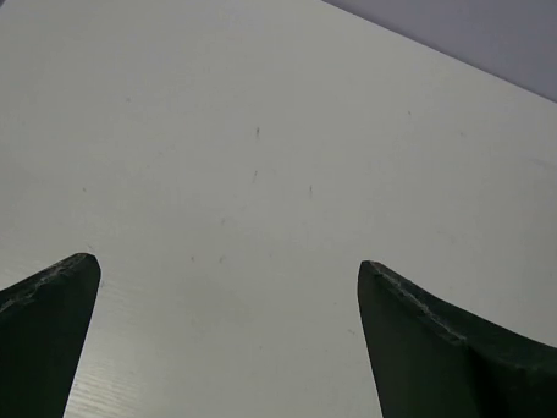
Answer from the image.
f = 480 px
Input: Point (374, 406) vs point (552, 269): is the first one farther from the camera? Answer in JSON.
Output: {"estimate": false}
Input: From where the camera stands, is point (389, 317) or point (58, 214) closer? Answer in JSON.
Output: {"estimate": "point (389, 317)"}
Input: Between point (189, 127) and point (49, 373), what's closest to the camera? Answer in JSON.
Output: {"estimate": "point (49, 373)"}
Input: Point (15, 93) is less than 0.56 m from camera, true? Answer in JSON.
Output: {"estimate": true}
